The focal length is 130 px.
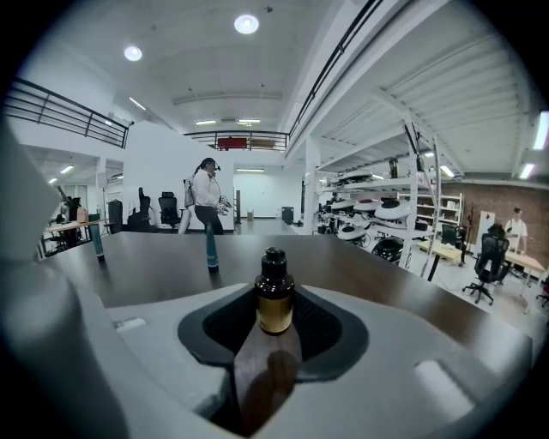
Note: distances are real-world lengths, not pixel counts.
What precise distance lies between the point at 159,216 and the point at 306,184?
3995 millimetres

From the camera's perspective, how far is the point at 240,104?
4988 millimetres

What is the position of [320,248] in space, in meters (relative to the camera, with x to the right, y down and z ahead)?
(0.160, 0.092, 0.452)

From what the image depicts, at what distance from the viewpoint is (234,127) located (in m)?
6.413

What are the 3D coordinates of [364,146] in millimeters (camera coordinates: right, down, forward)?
(949, -825, 1107)

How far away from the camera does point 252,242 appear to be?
19.48 inches

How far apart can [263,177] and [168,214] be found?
405.5cm

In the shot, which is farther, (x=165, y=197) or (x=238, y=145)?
(x=238, y=145)

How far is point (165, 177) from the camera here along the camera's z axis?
109.97 inches

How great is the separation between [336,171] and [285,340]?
280.7 centimetres

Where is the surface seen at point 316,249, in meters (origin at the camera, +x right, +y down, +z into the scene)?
(0.138, 0.094, 0.434)

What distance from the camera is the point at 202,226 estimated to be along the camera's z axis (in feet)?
10.814

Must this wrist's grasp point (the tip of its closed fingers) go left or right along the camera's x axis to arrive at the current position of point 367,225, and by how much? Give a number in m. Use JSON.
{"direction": "right", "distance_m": 0.879}

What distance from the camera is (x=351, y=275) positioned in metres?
0.265

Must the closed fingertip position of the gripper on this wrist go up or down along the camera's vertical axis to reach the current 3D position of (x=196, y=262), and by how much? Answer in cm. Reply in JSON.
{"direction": "down", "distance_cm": 5.0}

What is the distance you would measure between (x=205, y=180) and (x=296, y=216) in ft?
16.598

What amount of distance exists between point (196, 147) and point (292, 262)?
13.168ft

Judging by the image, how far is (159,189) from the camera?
9.186ft

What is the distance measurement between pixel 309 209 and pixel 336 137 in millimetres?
2052

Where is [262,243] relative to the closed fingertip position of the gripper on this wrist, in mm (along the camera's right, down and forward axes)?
(-45, 24, 386)

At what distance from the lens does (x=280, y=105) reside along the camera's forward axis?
513.4cm

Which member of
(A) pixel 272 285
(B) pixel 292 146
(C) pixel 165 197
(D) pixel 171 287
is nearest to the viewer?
(A) pixel 272 285

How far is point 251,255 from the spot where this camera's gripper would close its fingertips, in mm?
280

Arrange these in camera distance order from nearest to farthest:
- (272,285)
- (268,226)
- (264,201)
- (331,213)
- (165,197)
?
(272,285), (331,213), (165,197), (268,226), (264,201)

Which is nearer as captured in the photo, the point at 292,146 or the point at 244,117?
the point at 292,146

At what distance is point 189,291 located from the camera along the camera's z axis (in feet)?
0.620
